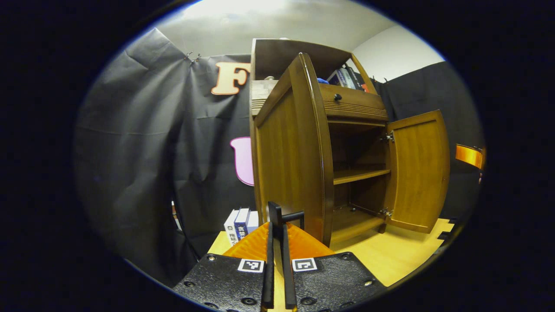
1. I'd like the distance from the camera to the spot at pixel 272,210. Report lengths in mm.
128 mm.
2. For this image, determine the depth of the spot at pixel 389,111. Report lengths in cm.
93.2 cm.
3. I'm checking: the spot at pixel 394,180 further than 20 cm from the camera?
Yes.
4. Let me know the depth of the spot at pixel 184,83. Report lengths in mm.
555 mm.
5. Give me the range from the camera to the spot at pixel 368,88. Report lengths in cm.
47.5 cm.
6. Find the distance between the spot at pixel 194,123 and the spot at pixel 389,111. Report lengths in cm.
158.0 cm.
